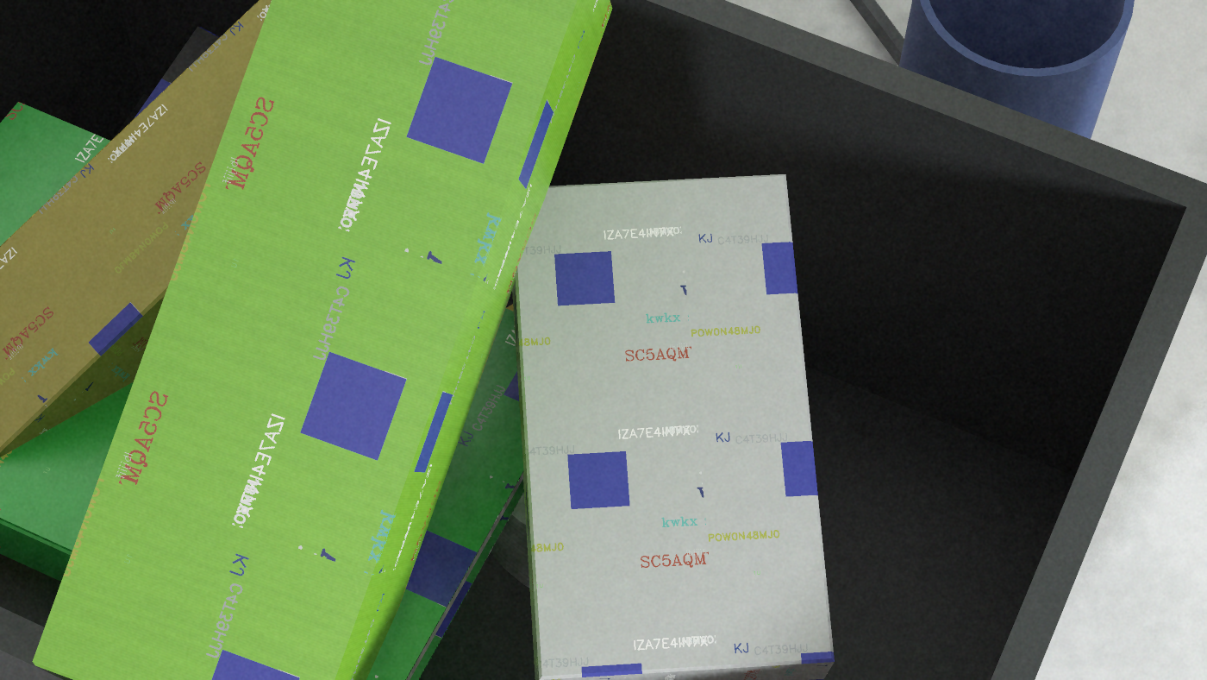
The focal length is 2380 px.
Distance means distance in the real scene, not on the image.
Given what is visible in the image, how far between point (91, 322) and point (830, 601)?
0.859 feet

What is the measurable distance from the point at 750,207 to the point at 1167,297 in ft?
0.375

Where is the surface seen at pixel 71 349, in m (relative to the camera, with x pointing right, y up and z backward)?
(-0.146, -0.003, -0.655)

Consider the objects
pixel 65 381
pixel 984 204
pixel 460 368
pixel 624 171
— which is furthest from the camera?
pixel 624 171

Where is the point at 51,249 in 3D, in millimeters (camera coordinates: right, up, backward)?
(-154, 25, -666)

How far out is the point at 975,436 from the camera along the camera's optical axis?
80.6 centimetres

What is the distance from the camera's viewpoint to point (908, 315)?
2.502 ft

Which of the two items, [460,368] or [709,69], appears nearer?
[460,368]

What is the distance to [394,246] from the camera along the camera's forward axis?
0.574m

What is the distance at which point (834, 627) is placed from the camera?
77.1 cm

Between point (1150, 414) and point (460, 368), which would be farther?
point (1150, 414)

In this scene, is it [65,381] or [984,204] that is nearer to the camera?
[65,381]

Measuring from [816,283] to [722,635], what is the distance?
193mm

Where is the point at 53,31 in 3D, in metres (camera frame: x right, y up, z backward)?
(-0.182, 0.102, -0.786)

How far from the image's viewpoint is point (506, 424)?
26.86 inches

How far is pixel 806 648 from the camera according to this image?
1.992 feet

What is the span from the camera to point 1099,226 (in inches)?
26.71

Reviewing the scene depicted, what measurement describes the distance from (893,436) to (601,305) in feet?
0.659

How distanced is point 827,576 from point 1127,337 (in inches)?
5.14

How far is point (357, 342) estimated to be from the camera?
1.881ft

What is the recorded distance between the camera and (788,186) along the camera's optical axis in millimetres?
733

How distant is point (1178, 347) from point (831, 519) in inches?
5.57

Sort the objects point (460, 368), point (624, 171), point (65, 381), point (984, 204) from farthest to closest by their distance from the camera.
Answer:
point (624, 171), point (984, 204), point (65, 381), point (460, 368)
